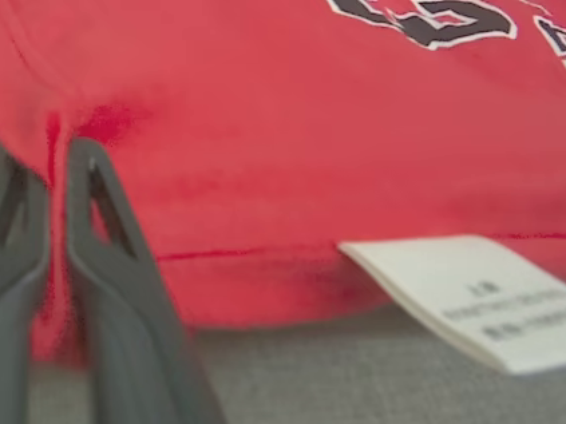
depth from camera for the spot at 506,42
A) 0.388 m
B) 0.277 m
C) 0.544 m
B
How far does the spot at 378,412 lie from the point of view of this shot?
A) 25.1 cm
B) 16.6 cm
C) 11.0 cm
B
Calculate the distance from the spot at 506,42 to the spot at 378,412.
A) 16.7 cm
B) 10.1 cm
A
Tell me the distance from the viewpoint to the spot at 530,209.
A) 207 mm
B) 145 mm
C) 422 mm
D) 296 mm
A
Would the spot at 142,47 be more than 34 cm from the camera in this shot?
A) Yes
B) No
B
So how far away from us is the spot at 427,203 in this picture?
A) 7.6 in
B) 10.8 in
A
